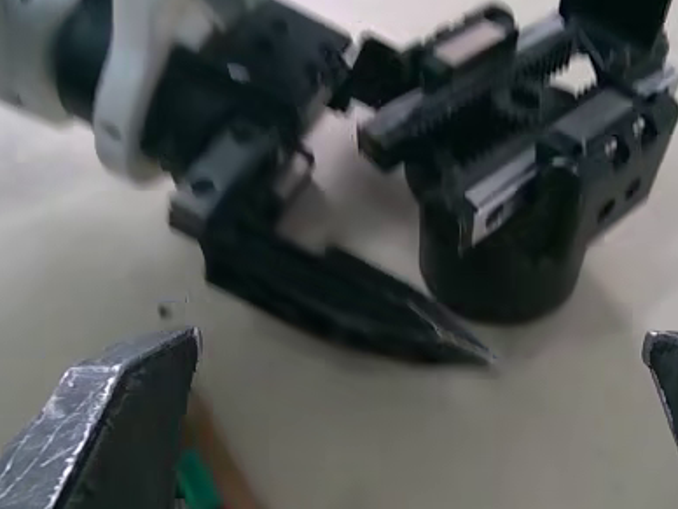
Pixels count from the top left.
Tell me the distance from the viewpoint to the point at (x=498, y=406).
17.4 centimeters
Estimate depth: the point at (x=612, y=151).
14.9 centimeters
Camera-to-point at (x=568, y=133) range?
14.7 centimeters
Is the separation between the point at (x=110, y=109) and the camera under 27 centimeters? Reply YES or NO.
YES
